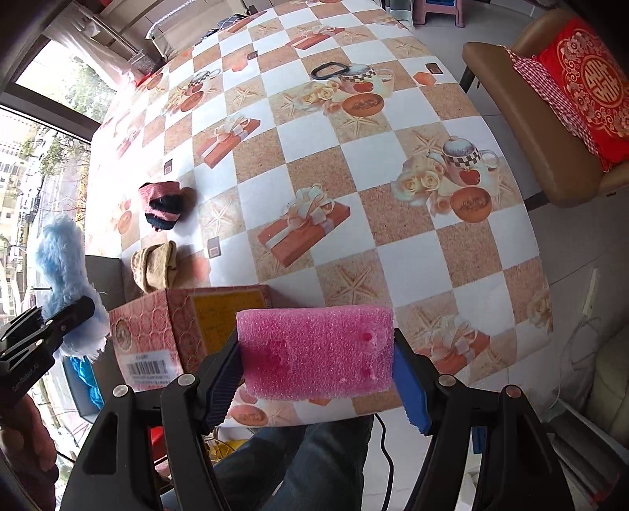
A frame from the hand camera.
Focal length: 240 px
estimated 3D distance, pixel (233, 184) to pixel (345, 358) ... 10.2 inches
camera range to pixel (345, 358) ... 3.8 inches
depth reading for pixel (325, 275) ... 9.8 inches
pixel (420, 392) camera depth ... 2.5 inches
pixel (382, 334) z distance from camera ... 3.9 inches
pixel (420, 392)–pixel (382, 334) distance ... 1.4 inches
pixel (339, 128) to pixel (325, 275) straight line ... 6.9 inches
